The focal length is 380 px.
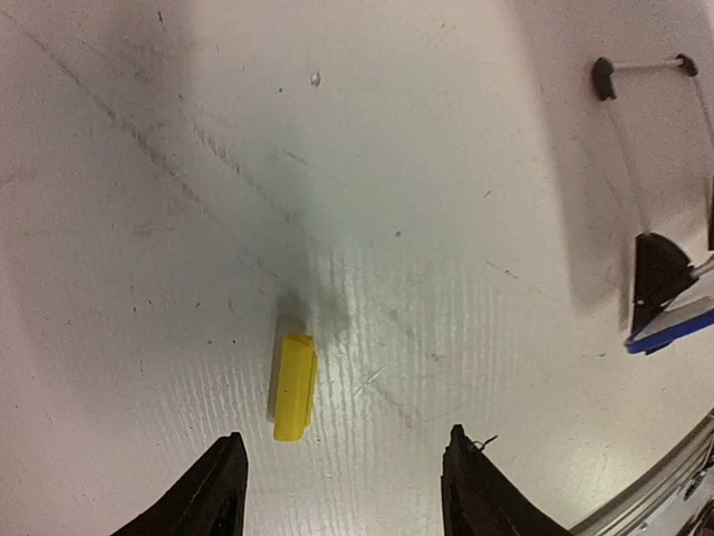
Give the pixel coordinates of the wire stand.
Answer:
(642,69)

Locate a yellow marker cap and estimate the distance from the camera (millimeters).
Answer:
(295, 386), 136 millimeters

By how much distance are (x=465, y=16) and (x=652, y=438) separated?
382 mm

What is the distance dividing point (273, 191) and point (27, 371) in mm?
125

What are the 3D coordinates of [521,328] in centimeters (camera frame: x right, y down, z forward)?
(8.5, 3.3, 17.1)

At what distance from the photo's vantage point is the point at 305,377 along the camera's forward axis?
0.137 m

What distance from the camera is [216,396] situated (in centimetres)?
13.5

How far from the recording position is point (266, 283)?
13.4cm

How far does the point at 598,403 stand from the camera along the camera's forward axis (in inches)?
8.13

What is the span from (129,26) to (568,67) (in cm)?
20.0

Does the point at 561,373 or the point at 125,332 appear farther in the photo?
the point at 561,373

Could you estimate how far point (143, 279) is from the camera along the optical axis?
0.397 feet

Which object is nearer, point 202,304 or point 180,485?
point 180,485

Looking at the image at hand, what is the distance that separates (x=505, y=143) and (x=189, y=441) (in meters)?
0.184

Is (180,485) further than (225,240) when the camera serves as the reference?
No

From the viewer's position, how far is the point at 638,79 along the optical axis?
17.5cm

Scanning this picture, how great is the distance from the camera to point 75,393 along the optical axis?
4.66 inches

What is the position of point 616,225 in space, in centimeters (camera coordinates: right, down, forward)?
(15.6, -2.1, 18.2)

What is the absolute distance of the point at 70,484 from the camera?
12.1 cm
